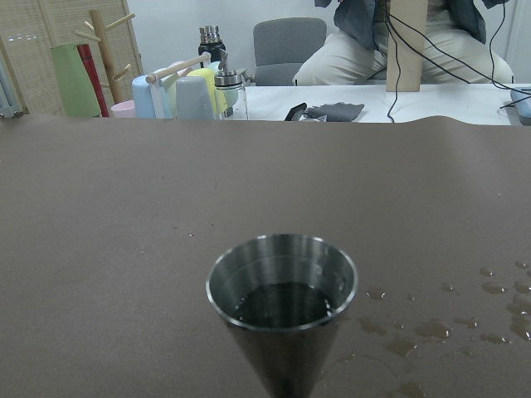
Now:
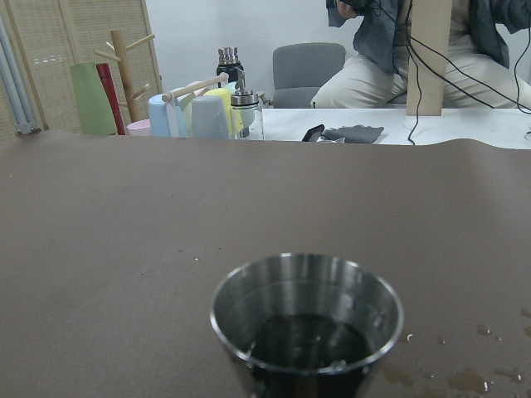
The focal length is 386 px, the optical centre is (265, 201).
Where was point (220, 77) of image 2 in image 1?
[202, 57]
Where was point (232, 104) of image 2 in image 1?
[216, 84]
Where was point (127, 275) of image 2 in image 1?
[126, 251]
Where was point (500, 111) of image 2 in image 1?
[476, 86]
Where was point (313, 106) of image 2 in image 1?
[295, 83]
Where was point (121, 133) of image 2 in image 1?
[105, 115]
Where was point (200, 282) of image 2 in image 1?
[195, 255]
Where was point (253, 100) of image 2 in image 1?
[237, 81]
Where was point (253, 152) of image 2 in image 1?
[238, 132]
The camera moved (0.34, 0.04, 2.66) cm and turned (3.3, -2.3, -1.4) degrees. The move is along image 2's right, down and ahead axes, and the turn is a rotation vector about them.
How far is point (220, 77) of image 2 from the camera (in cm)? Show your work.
In image 1: (202, 57)
Lens distortion: small
Corrected for the turn = (202, 57) rotated by (-3.3, 2.3, 1.4) degrees = (222, 81)
Parallax in y = 81 - 77 = 4 px, too small to triangulate
Estimated depth ≈ 87.4 cm
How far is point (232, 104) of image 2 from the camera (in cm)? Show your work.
In image 1: (216, 84)
Lens distortion: small
Corrected for the turn = (216, 84) rotated by (-3.3, 2.3, 1.4) degrees = (235, 107)
Parallax in x = 235 - 232 = 3 px, too small to triangulate
Estimated depth ≈ 69.1 cm
